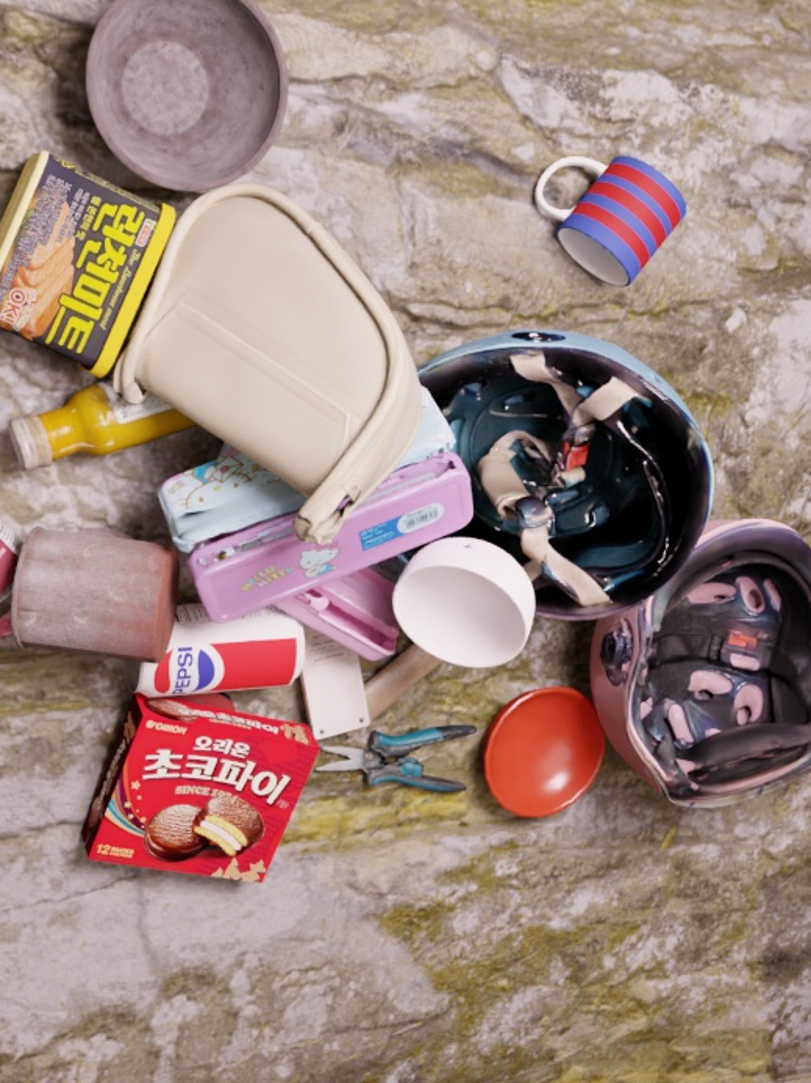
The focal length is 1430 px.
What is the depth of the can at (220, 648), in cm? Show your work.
Edge pixels: (139, 665), (305, 656)
Physical span ~ 13.0 cm
Span in the image = sqrt((305 - 139)**2 + (665 - 656)**2) = 166 px
Distance from the camera = focal length * physical span / span in the image = 1430 * 13.0 / 166 = 112.0 cm
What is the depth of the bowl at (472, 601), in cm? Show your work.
Edge pixels: (392, 601), (535, 601)
Physical span ~ 10.8 cm
Span in the image = 535 - 392 = 143 px
Distance from the camera = focal length * physical span / span in the image = 1430 * 10.8 / 143 = 108.0 cm
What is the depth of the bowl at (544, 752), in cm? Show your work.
Edge pixels: (544, 687), (543, 817)
Physical span ~ 11.6 cm
Span in the image = sqrt((544 - 543)**2 + (817 - 687)**2) = 130 px
Distance from the camera = focal length * physical span / span in the image = 1430 * 11.6 / 130 = 127.6 cm
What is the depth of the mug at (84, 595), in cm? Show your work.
Edge pixels: (10, 595), (174, 595)
Physical span ~ 12.0 cm
Span in the image = 174 - 10 = 164 px
Distance from the camera = focal length * physical span / span in the image = 1430 * 12.0 / 164 = 104.6 cm
